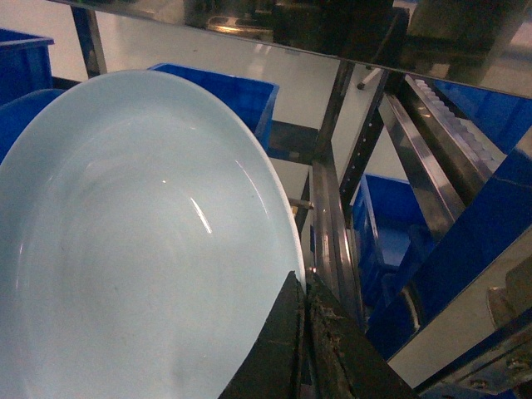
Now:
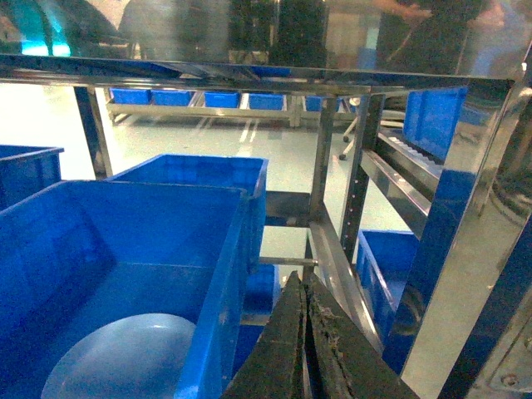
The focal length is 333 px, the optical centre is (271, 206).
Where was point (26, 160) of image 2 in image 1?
[11, 49]
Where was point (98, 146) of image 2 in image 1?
[91, 43]
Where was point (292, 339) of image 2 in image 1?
on the gripper
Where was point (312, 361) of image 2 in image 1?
on the gripper
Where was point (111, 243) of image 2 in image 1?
hidden
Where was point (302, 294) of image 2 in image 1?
on the gripper
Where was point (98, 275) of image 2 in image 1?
hidden
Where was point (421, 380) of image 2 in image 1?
hidden
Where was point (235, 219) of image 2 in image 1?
hidden
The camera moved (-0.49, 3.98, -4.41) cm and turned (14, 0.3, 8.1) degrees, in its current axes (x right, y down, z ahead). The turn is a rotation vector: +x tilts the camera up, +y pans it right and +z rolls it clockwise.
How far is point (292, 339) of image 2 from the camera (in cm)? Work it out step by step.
In image 1: it moves with the camera, so can't triangulate
Depth ≈ 7.2 cm
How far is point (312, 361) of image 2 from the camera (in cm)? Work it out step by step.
In image 1: it moves with the camera, so can't triangulate
Depth ≈ 8.5 cm
